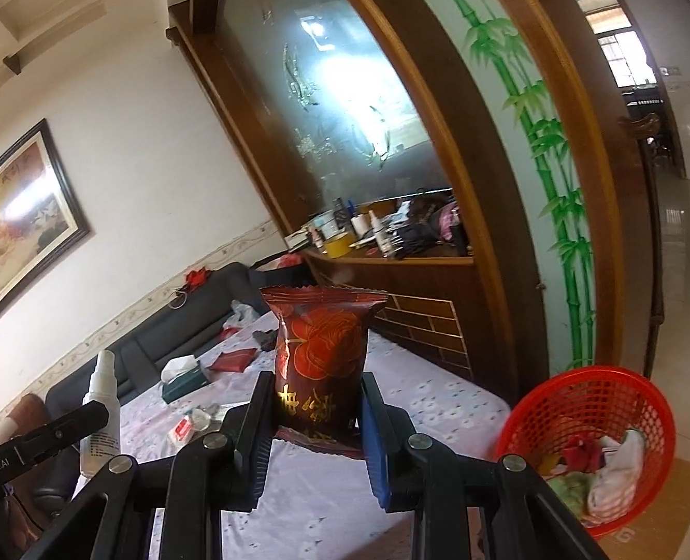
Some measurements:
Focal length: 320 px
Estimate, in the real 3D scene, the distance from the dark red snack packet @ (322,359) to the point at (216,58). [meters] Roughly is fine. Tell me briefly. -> roughly 1.9m
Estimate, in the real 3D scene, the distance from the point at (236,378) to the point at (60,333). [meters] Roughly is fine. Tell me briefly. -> roughly 1.8m
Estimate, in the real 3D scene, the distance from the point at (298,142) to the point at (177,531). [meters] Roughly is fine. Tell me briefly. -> roughly 1.4m
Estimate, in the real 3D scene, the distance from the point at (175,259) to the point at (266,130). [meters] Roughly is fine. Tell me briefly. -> roughly 1.0m
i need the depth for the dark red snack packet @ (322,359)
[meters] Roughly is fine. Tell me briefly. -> Somewhere near 0.1m.
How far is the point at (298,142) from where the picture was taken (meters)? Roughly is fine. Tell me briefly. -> Depth: 1.3m.
